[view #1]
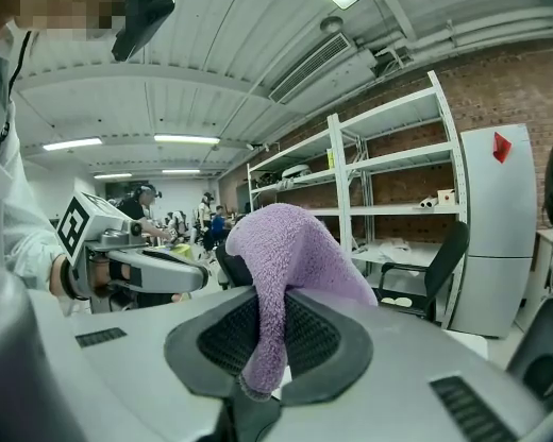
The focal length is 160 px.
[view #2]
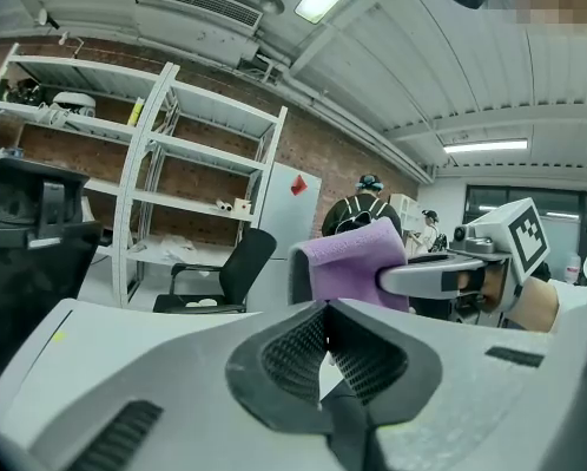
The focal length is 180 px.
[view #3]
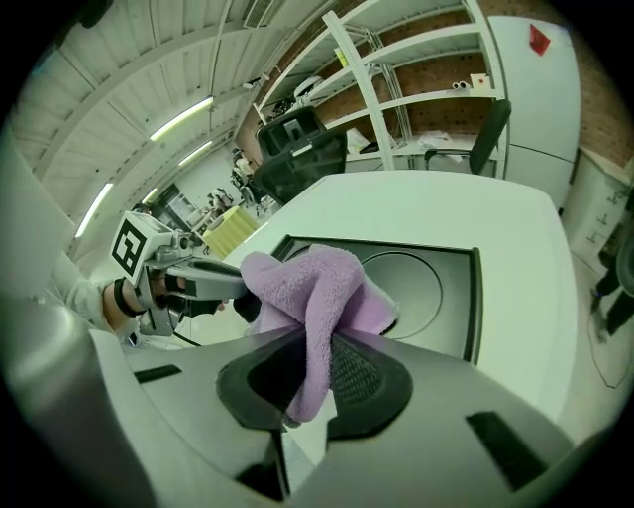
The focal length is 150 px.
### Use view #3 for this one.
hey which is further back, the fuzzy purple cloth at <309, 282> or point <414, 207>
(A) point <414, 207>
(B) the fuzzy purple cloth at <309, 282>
A

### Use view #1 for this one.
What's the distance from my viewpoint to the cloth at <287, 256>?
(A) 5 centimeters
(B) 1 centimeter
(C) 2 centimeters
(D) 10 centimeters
D

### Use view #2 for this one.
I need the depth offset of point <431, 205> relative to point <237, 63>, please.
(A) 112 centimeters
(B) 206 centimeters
B

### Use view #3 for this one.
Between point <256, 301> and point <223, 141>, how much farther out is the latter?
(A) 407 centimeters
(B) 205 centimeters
A

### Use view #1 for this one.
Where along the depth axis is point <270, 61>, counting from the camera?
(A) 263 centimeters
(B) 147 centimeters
B

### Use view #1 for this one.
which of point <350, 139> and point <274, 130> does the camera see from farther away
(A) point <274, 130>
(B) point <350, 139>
A

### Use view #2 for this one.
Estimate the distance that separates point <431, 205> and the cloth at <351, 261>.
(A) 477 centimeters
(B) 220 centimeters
A

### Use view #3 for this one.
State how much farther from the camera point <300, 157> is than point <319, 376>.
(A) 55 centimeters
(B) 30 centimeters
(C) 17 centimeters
A

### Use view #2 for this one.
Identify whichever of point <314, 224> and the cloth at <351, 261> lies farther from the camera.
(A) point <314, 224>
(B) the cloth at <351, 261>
A

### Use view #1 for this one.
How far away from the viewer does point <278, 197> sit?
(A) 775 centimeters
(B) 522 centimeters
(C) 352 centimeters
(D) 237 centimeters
C

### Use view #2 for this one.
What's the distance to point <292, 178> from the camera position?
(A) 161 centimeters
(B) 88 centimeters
A

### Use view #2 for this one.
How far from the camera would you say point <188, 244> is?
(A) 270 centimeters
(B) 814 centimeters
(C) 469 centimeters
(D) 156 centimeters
D

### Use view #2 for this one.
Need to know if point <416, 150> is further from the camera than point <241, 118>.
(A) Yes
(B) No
A

